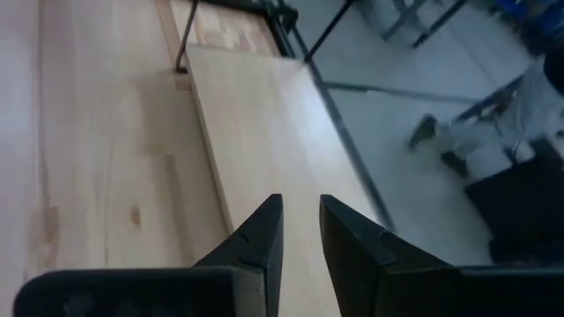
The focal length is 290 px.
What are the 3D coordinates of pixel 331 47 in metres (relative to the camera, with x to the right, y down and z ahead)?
(0.442, -0.921, 2.428)

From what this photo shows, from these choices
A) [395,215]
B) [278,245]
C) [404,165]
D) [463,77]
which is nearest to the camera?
[278,245]

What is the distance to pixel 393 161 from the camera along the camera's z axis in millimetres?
2054

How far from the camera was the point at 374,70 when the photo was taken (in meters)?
2.599

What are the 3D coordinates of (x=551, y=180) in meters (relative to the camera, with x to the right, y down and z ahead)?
(1.800, 0.157, 1.881)

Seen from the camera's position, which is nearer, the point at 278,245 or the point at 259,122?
the point at 278,245

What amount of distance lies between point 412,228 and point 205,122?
1.817 meters

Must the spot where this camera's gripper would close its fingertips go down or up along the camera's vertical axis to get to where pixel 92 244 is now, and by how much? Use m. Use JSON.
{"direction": "down", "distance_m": 0.060}

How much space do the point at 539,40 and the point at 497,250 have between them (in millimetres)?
5031

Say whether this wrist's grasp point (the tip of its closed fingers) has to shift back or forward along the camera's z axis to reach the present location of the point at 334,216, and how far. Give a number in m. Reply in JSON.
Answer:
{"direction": "back", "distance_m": 0.023}

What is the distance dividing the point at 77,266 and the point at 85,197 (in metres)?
0.062

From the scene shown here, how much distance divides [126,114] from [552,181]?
8.288 ft

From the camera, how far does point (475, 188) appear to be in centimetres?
225.0

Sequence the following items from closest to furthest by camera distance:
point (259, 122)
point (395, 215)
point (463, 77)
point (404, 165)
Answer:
point (259, 122)
point (395, 215)
point (404, 165)
point (463, 77)

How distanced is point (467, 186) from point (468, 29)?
393.5 cm

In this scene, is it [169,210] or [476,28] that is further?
[476,28]

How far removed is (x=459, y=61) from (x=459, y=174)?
228.6 centimetres

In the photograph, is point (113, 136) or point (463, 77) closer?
point (113, 136)

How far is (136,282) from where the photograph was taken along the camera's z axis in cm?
3.4

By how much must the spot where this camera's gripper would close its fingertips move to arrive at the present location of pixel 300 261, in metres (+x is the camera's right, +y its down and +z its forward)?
(0.010, 0.089, 0.184)

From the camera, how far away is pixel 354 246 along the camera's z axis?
0.232 ft

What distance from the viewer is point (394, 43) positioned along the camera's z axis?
3.142 meters

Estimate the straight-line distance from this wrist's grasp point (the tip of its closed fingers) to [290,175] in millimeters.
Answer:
233

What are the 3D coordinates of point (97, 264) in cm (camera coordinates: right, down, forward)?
(-15.8, 9.4, 24.7)

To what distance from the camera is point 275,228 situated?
0.077 m

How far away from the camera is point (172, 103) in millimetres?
367

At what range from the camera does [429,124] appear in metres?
2.544
